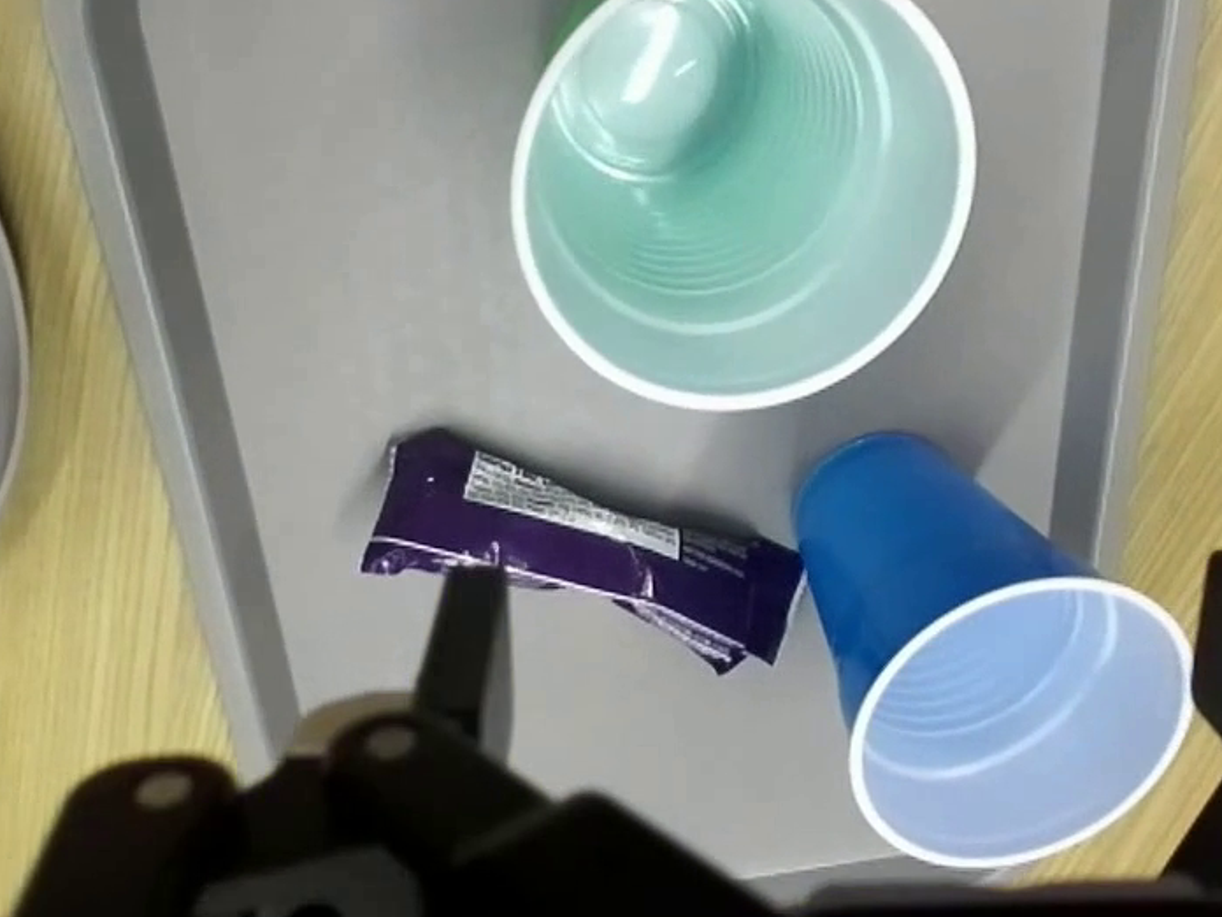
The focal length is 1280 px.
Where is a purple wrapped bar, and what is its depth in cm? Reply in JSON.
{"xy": [576, 540], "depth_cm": 39.0}
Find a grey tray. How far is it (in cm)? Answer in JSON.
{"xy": [304, 234], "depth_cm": 36.3}
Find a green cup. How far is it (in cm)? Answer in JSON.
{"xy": [743, 181], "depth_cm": 34.7}
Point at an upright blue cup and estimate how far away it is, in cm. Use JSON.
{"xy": [927, 568], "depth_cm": 34.5}
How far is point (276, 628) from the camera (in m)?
0.420
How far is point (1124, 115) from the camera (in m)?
0.372
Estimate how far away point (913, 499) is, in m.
0.380
